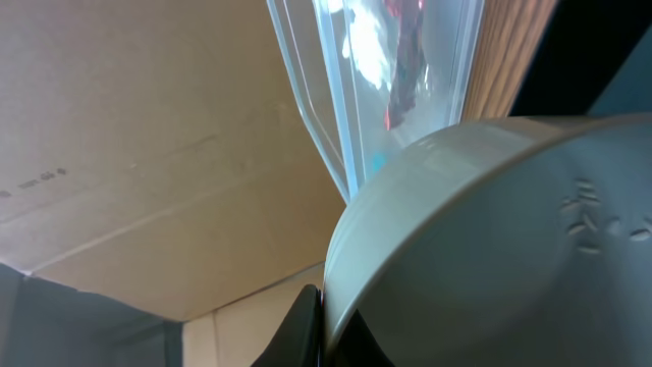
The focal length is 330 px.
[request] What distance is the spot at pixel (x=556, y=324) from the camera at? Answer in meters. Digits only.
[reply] 0.127
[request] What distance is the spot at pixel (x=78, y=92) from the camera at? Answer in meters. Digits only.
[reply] 0.504
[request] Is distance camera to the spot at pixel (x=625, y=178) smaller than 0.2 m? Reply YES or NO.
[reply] YES.
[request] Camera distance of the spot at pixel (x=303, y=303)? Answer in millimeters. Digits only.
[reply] 80
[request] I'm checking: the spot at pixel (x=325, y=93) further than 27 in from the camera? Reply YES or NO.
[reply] NO.
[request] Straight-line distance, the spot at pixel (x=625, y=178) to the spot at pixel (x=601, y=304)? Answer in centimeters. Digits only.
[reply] 5.1
